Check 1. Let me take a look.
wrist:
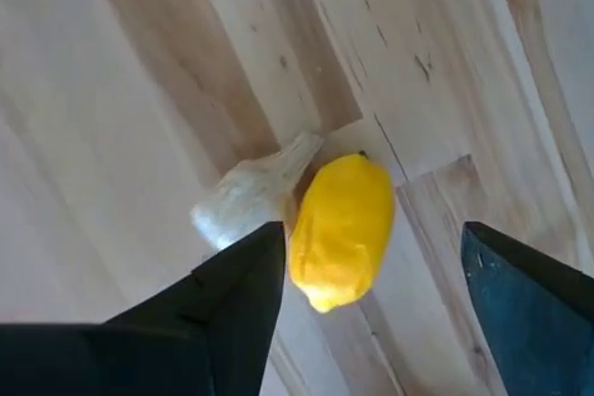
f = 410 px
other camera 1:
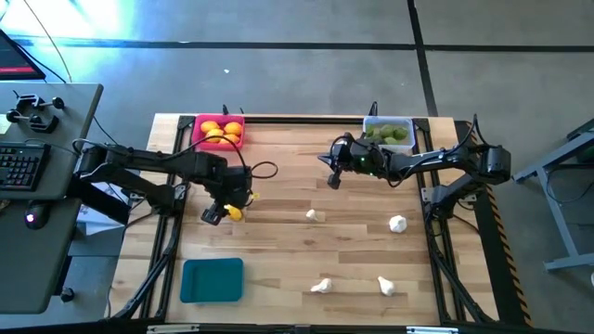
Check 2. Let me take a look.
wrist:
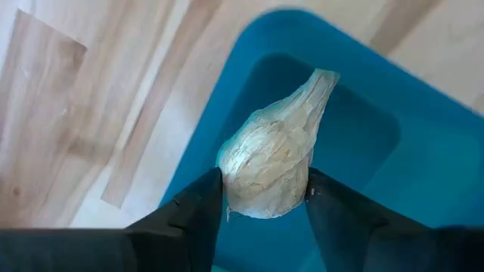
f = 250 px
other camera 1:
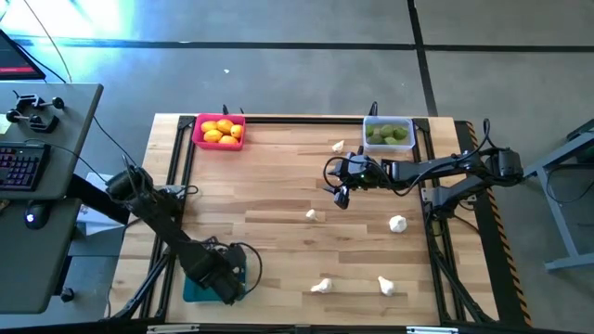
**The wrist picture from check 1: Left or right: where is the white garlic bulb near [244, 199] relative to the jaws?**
Left, as far as I can tell.

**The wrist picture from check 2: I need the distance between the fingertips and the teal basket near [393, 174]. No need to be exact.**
I'd put it at 4 inches.

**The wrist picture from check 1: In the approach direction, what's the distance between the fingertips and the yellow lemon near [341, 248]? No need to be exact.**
That'd be 2 inches.

